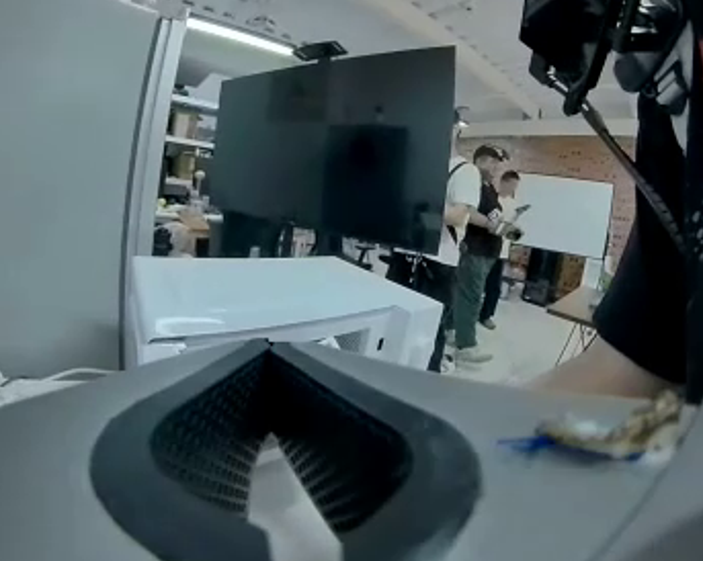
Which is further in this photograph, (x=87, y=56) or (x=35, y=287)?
(x=35, y=287)

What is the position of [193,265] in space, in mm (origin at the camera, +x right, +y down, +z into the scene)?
(-275, -16, 507)

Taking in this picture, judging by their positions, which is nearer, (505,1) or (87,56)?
(87,56)

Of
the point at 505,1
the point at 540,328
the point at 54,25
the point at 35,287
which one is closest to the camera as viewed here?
the point at 54,25

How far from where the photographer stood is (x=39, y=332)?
1.452 ft

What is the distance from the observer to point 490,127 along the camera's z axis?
399.7 centimetres

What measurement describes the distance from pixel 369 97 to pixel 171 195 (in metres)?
2.59

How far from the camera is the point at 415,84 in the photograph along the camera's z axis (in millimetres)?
922

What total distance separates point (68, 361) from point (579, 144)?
16.166 feet

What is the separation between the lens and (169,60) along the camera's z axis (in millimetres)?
429

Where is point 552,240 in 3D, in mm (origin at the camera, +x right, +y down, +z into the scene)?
(2652, -387, 3853)

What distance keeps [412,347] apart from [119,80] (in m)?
0.71

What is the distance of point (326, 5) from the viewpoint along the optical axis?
2109mm

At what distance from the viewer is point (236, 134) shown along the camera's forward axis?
1360mm

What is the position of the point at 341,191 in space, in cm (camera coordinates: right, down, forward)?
(-3.4, -34.0, 116.2)

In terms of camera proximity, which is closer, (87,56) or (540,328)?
(87,56)

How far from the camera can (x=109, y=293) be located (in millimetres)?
530

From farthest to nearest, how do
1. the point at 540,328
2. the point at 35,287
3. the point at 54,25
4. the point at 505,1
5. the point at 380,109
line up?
1. the point at 540,328
2. the point at 505,1
3. the point at 380,109
4. the point at 35,287
5. the point at 54,25

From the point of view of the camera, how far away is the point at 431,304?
1.788 ft

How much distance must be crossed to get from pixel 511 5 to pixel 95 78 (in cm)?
299.8

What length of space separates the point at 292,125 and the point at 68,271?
3.427 ft

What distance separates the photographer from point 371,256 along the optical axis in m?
3.43

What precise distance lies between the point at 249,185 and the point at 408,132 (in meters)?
0.82
